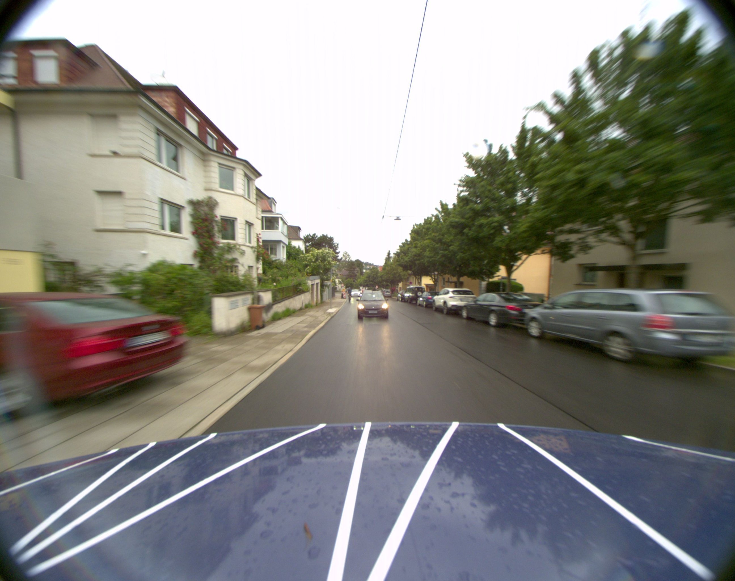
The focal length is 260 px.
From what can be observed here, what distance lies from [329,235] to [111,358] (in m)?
57.8

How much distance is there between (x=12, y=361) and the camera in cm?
280

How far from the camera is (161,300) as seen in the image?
9.30 metres

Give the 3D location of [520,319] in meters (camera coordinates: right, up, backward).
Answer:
(5.76, -1.00, -9.83)

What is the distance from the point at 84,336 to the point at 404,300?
3017 centimetres

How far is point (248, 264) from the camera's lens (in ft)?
56.0

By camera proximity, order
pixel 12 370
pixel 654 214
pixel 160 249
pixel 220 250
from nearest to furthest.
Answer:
pixel 12 370
pixel 654 214
pixel 160 249
pixel 220 250

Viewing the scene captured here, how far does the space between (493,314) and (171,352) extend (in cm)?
1088

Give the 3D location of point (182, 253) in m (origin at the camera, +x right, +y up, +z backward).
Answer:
(-9.49, 2.03, -13.14)

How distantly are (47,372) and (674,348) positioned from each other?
9426mm

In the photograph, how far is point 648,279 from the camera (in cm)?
1070

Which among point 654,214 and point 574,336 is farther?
point 654,214

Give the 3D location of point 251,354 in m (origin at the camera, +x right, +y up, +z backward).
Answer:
(-3.05, -1.58, -6.71)

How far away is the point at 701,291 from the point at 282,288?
18.8 m

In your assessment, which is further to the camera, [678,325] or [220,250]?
[220,250]

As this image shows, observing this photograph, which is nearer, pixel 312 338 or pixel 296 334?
pixel 312 338

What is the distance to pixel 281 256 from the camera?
2974 cm

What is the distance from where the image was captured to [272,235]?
1110 inches

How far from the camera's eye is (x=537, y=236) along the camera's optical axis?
1045 cm

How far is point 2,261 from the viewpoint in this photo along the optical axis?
556 centimetres

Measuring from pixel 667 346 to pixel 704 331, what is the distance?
0.71m

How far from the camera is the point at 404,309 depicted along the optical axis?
2095cm

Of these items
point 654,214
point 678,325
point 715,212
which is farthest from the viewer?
point 654,214
